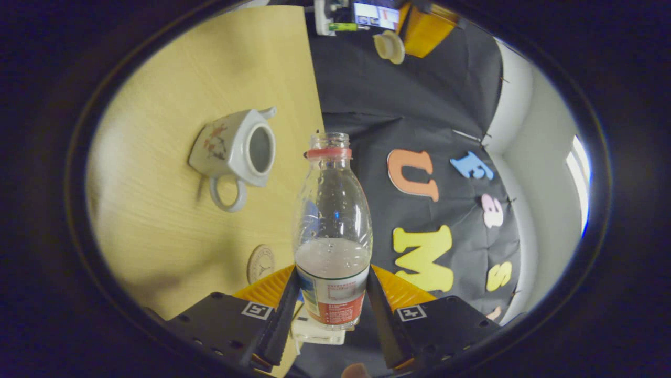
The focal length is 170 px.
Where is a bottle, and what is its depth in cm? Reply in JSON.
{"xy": [332, 223], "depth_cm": 10.2}
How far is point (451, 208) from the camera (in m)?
0.728
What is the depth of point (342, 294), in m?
0.102
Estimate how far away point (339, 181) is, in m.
0.107
